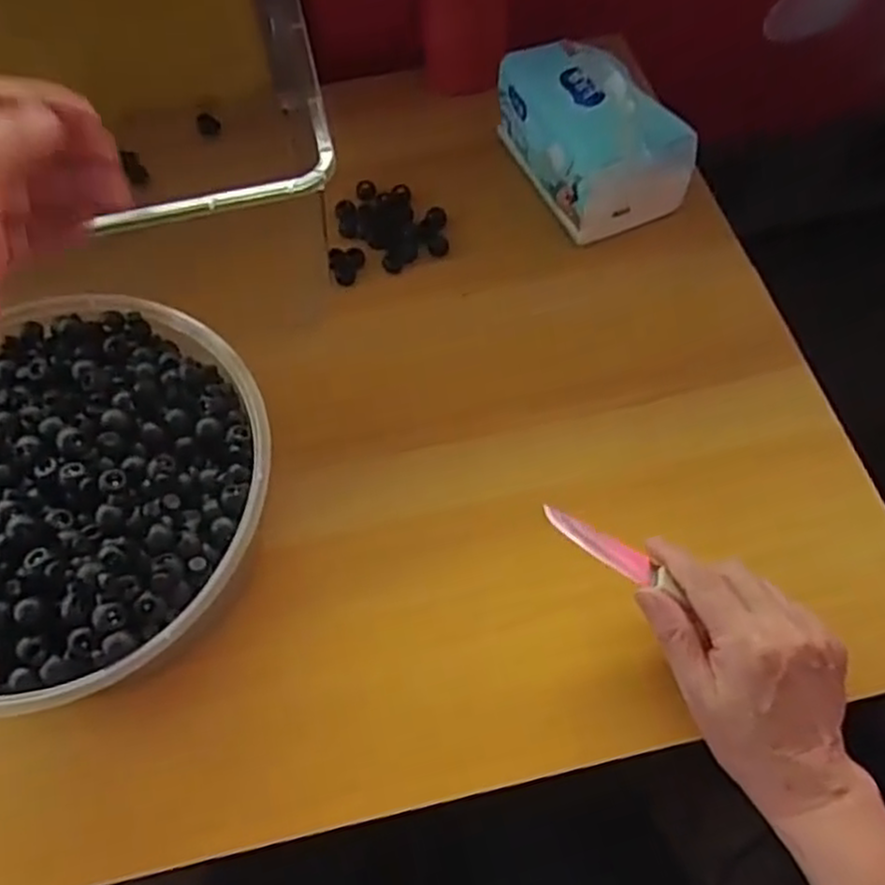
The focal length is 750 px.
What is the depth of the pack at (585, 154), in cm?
57.3
